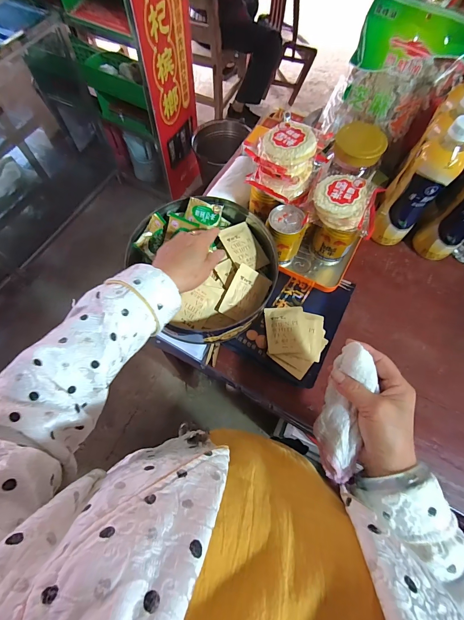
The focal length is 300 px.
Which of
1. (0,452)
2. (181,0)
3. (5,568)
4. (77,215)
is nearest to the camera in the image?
(5,568)

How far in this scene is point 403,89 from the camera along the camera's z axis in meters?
0.49

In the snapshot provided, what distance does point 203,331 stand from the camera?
439 millimetres

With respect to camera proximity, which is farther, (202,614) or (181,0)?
(181,0)

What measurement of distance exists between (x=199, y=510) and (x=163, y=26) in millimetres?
1253

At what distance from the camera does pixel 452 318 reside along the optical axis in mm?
476

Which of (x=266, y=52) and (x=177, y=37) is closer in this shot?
(x=177, y=37)

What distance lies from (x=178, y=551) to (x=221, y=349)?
1.022ft

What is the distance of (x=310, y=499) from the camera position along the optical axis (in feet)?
0.79

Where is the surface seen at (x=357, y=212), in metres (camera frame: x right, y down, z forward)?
(0.173, -0.138, 0.424)

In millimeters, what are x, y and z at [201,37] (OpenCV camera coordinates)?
(-139, -1185, 1251)

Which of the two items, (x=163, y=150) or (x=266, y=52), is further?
(x=266, y=52)

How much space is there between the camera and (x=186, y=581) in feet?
0.48

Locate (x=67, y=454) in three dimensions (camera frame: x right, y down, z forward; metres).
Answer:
(-0.144, 0.125, 0.252)

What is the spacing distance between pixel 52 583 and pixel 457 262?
640 millimetres

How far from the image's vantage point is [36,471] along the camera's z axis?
0.21 metres

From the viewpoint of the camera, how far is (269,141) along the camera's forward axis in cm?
40.8

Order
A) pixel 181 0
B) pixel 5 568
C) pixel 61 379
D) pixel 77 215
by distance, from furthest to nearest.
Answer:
pixel 77 215 → pixel 181 0 → pixel 61 379 → pixel 5 568

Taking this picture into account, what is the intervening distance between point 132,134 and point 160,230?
1.11 m

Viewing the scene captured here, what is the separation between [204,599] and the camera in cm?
15.4

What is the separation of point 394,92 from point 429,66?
0.171 ft

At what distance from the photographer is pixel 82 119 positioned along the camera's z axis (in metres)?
1.35

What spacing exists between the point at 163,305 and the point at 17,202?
122.4 cm
